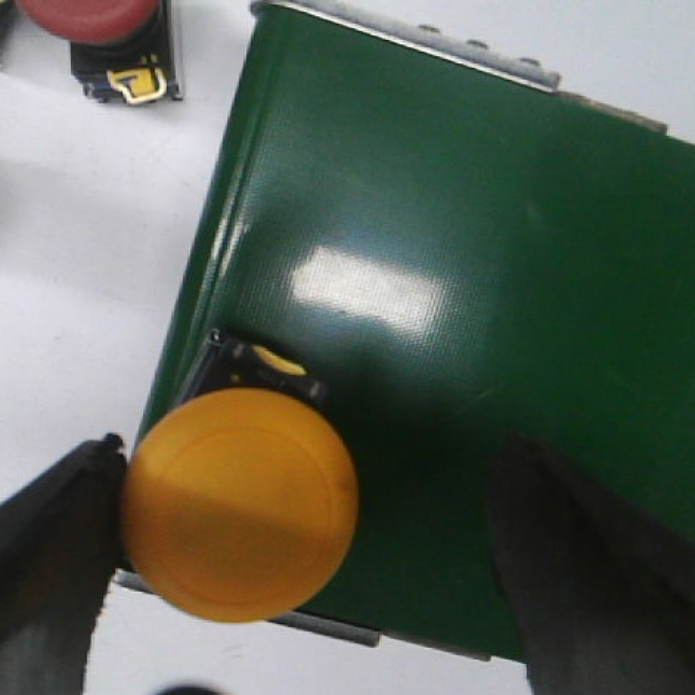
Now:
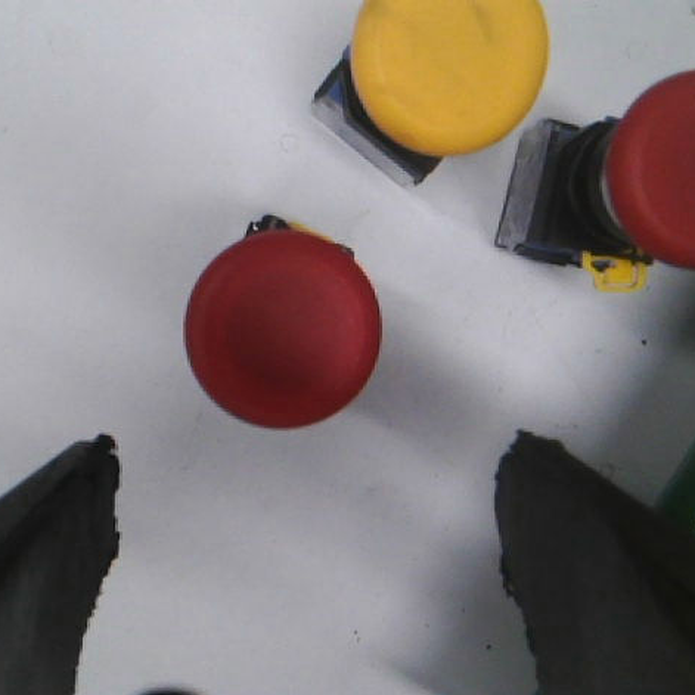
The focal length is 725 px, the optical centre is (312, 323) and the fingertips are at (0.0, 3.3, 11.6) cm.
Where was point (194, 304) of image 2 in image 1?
out of view
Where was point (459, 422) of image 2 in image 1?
[117, 263]
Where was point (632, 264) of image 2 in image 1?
[150, 72]
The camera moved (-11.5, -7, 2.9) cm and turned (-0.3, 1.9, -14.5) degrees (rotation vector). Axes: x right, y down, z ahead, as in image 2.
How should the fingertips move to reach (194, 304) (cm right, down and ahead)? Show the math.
Match in image 1: out of view, so can't triangulate
Depth ~ 13.9 cm
Right of the camera = (x - centre x) * depth / focal length = (194 - 312) * 13.9 / 725 = -2.3 cm
Down from the camera = (y - centre y) * depth / focal length = (304 - 323) * 13.9 / 725 = -0.4 cm
Offset = (right, down, depth) - fingertips = (-2.3, -0.4, 13.9) - (0.0, 3.3, 11.6) = (-2.3, -3.7, 2.3) cm
Between the fingers? no
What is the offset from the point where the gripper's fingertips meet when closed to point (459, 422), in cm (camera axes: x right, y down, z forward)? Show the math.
Match in image 1: (117, 263)
Lens distortion: small
Corrected for the turn = (117, 263) rotated by (0.3, -1.9, 14.5) degrees = (113, 208)
Disparity in x = 113 - 459 = -346 px
Pixels from centre = 113 - 312 = -199 px
Depth = (focal length * move right - pixels from centre * move ahead) / disparity = (725 * (-11.5) - (-199) * 2.9) / (-346) = (-8337.5 - (-577.1)) / (-346) = -7760.4 / (-346) = 22.4 cm
Right of the camera = (x - centre x) * depth / focal length = (459 - 312) * 22.4 / 725 = 4.5 cm
Down from the camera = (y - centre y) * depth / focal length = (422 - 323) * 22.4 / 725 = 3.1 cm
Offset = (right, down, depth) - fingertips = (4.5, 3.1, 22.4) - (0.0, 3.3, 11.6) = (4.5, -0.2, 10.8) cm
Between the fingers? no
